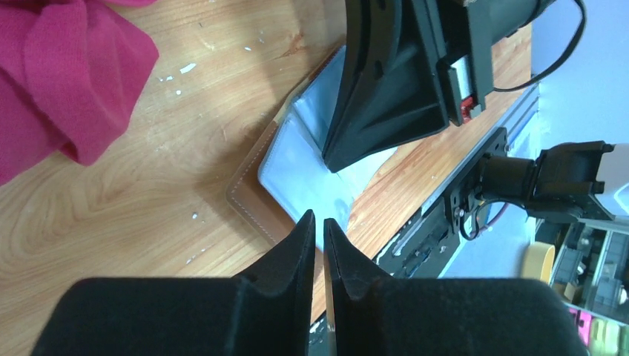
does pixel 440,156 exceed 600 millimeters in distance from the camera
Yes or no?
no

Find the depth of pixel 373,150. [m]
0.207 meters

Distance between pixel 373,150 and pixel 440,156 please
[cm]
19.8 centimeters

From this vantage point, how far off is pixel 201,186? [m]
0.178 meters

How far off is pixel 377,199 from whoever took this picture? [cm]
29.8 centimeters

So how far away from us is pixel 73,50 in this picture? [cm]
9.0 centimeters

